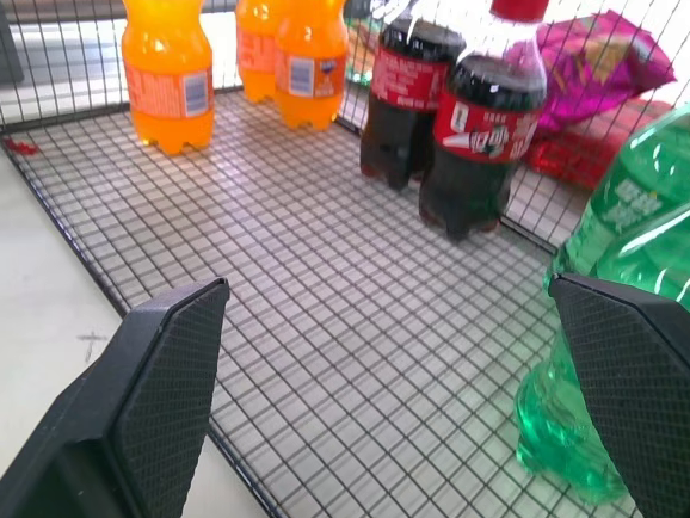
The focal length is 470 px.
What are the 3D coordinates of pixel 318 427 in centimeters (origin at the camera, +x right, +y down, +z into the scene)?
(-1.2, 7.7, 21.3)

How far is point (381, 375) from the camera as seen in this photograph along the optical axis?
9.48 inches

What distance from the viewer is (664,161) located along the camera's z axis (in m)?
0.219

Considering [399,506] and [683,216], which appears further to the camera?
[399,506]

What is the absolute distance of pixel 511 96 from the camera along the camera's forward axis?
0.267 m

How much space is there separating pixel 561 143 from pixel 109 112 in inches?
15.73

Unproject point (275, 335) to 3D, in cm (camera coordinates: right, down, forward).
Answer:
(-3.7, 4.1, 25.0)

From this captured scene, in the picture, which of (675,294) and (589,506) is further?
(589,506)

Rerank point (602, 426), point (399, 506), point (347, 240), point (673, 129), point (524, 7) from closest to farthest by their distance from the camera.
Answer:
1. point (602, 426)
2. point (399, 506)
3. point (673, 129)
4. point (524, 7)
5. point (347, 240)

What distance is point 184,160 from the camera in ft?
1.212

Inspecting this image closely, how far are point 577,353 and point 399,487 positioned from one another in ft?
0.435

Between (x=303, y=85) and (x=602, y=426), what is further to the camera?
(x=303, y=85)

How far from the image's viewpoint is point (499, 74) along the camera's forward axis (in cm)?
26.5

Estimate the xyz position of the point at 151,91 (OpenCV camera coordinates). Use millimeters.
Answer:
(-137, -119, 334)

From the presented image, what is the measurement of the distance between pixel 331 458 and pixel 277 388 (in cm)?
4.3

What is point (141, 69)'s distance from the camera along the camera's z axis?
32.6 cm

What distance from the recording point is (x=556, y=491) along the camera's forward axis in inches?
8.08

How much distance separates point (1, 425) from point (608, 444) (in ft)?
0.726

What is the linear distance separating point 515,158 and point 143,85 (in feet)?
0.846

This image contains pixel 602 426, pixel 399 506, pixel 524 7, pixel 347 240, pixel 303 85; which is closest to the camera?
pixel 602 426

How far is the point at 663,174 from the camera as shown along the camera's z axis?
8.63 inches

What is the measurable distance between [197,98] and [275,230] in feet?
0.400

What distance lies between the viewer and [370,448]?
210 mm
